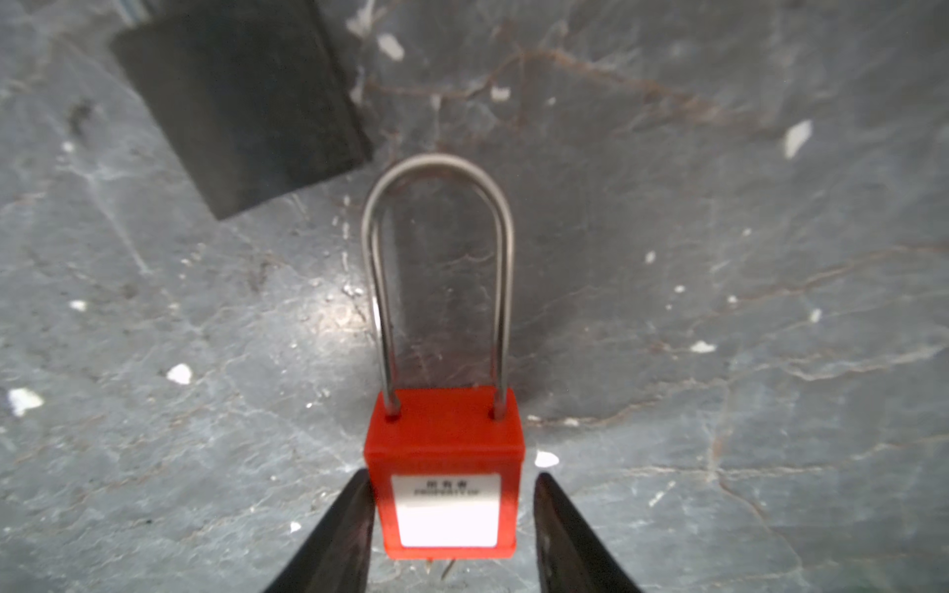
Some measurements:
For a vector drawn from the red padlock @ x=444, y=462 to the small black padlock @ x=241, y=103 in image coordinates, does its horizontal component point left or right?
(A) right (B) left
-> B
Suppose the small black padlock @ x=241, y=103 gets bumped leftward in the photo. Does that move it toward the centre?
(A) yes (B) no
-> B
